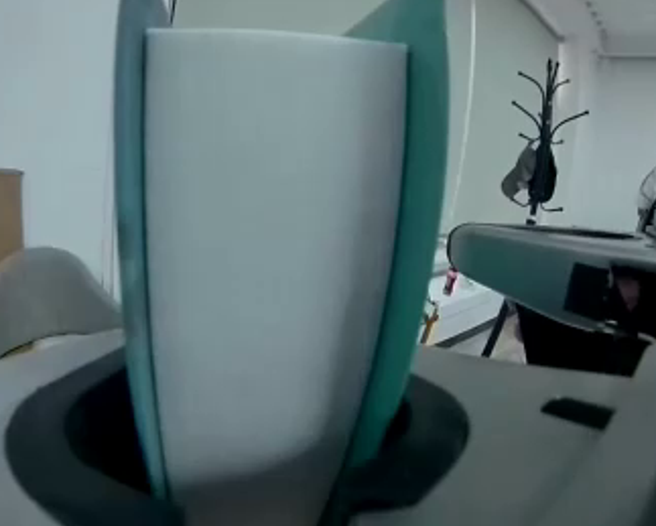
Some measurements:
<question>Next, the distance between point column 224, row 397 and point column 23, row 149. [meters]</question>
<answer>Best guess: 0.943 meters.</answer>
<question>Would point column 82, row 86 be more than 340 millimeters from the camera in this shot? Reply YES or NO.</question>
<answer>YES.</answer>
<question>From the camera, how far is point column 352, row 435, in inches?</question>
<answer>Its depth is about 3.9 inches.</answer>
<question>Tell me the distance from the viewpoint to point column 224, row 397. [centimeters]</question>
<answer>About 7.4 centimeters.</answer>
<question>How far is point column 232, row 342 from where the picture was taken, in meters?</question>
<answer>Close to 0.067 meters.</answer>
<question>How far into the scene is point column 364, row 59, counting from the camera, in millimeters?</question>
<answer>About 51 millimeters from the camera.</answer>
